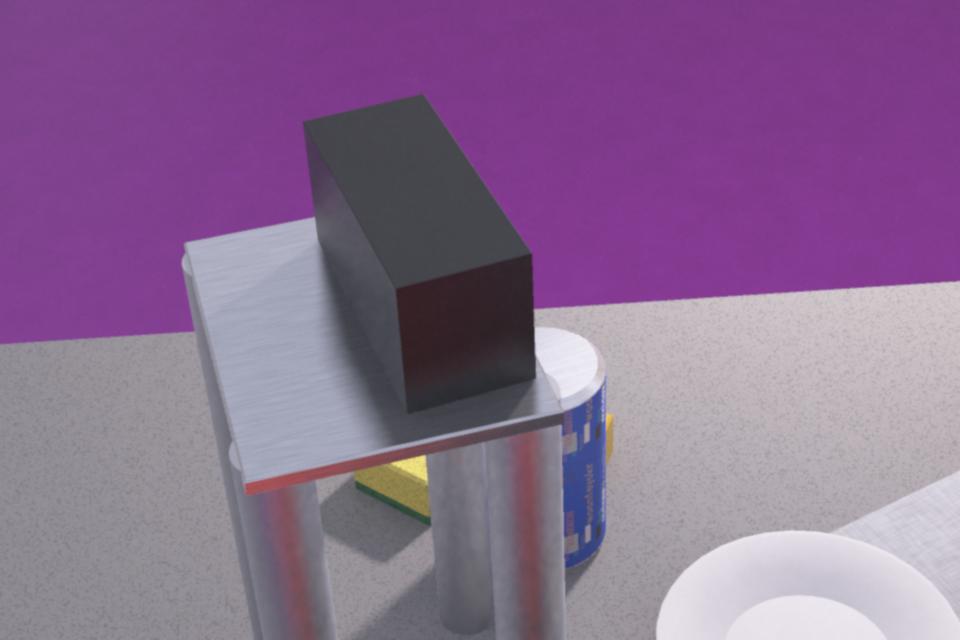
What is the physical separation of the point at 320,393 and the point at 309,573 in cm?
6.9

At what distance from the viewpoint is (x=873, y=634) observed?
0.87 m

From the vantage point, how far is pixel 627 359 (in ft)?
3.47

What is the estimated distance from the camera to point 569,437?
0.86 meters

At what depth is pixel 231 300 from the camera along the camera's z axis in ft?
2.30

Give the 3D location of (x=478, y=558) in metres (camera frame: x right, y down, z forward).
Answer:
(-0.001, 0.119, 0.859)

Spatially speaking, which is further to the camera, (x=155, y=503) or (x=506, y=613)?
(x=155, y=503)

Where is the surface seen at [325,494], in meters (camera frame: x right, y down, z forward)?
(-0.088, 0.099, 0.977)

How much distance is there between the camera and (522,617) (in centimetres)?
70.6

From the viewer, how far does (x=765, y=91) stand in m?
2.85

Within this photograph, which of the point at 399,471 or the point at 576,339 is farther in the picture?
the point at 399,471

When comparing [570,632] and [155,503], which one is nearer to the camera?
[570,632]

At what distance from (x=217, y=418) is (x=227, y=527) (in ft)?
0.68

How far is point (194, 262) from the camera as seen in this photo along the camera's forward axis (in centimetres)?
72.3

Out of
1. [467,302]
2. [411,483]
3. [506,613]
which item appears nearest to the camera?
[467,302]

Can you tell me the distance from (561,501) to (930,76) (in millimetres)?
2343

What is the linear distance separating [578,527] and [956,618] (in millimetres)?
196

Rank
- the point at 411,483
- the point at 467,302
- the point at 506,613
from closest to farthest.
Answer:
the point at 467,302 → the point at 506,613 → the point at 411,483

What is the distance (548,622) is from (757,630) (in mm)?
205

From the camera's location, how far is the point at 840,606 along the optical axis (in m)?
0.89

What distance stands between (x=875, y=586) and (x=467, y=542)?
0.709 ft

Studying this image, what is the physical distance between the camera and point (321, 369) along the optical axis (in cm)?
66.4

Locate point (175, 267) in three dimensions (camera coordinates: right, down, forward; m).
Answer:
(-0.449, -0.077, 2.536)
